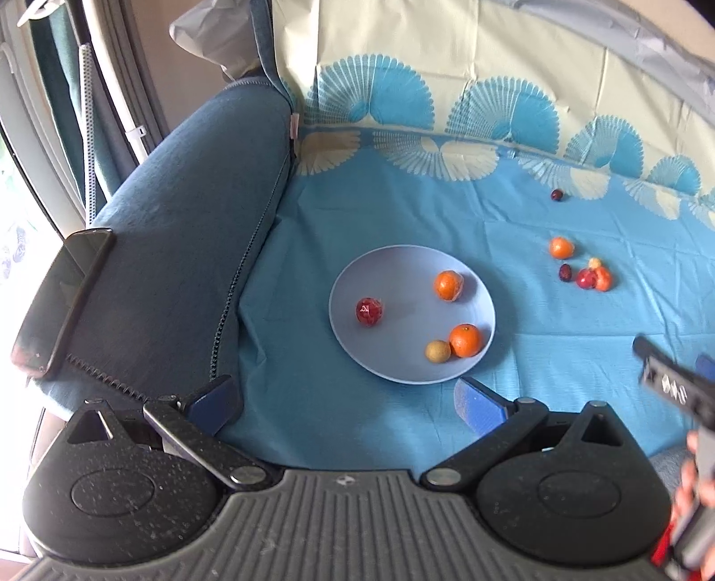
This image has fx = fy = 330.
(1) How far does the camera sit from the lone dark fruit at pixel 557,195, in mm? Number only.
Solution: 527
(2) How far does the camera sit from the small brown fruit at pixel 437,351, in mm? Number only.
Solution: 348
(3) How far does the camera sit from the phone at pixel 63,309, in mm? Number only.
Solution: 210
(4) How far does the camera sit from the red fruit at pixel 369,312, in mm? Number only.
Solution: 377
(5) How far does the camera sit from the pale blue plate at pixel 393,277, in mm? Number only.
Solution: 428
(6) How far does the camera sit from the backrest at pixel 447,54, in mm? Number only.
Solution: 501
